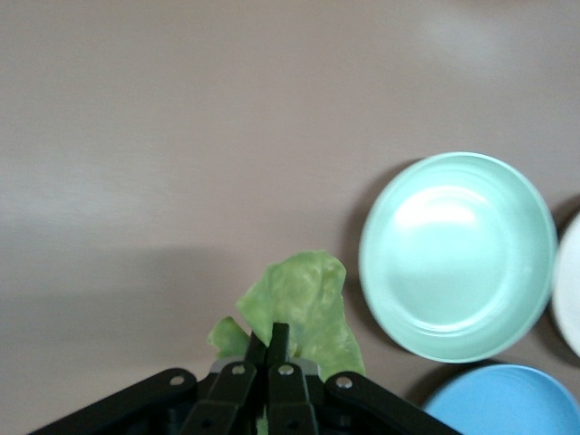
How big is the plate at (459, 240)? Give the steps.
Real size ≈ 19.5 cm
Edges: (444, 360), (469, 152)
Apparent size = √((469 - 444)² + (360 - 152)²) = 209 px
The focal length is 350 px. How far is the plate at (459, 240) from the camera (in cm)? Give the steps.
Depth = focal length × real size / apparent size = 350 × 19.5 / 209 = 32.7 cm
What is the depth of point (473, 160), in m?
0.327
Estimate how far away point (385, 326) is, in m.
0.314
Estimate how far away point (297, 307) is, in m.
0.153
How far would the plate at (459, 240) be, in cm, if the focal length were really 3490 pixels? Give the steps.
Depth = focal length × real size / apparent size = 3490 × 19.5 / 209 = 325.6 cm
